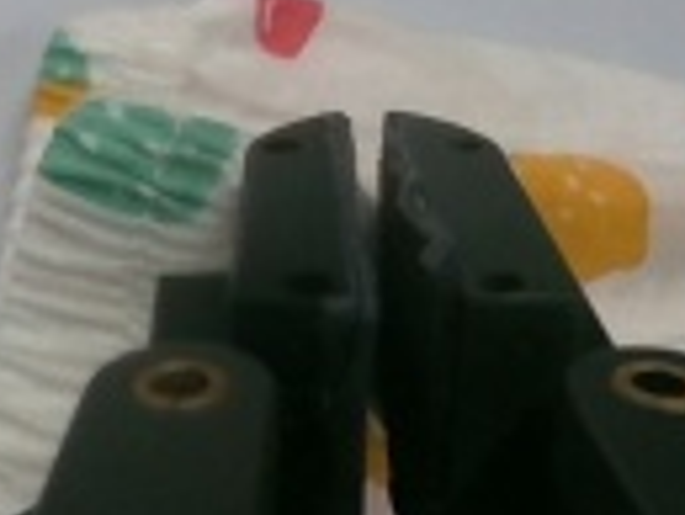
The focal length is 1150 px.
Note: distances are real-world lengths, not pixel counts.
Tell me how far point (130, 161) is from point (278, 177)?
1.95 inches

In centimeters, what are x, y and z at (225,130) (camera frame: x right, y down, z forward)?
(-1.7, -1.8, 16.5)

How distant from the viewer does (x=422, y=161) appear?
11.0cm

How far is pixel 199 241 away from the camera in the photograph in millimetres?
156

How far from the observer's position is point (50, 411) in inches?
5.70

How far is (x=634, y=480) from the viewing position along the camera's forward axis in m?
0.07

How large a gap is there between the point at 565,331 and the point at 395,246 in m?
0.03

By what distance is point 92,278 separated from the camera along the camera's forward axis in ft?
0.50

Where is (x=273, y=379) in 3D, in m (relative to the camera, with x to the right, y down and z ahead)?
(-0.005, 0.009, 0.081)

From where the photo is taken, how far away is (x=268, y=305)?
8.9 centimetres

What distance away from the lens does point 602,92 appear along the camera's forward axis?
0.22 meters

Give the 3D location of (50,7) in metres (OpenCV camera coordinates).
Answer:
(-0.045, -0.038, 0.176)

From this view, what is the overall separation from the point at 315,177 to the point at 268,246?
1.6cm

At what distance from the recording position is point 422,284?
95 mm

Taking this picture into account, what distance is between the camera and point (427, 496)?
0.298ft
